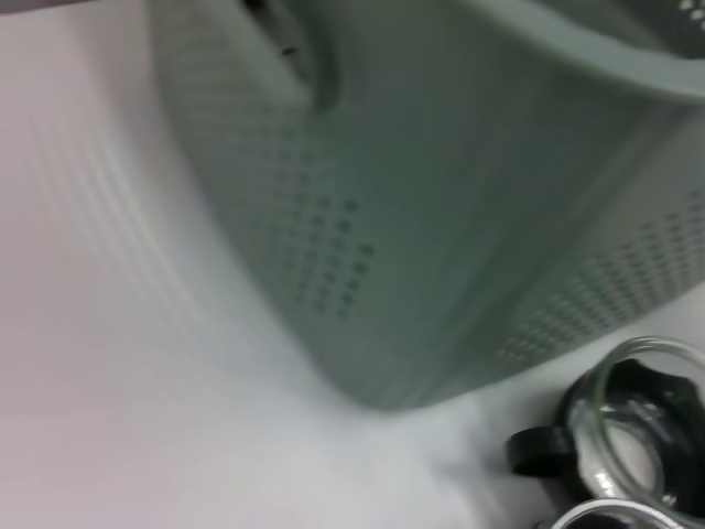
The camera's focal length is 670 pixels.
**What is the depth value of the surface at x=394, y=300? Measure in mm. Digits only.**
200

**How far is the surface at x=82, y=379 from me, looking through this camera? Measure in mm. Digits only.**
247

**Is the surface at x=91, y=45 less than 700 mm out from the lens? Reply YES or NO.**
YES

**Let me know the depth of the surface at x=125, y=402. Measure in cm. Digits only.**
24.6

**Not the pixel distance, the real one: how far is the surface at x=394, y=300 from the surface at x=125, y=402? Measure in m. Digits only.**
0.112

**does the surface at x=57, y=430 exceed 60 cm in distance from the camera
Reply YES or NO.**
NO

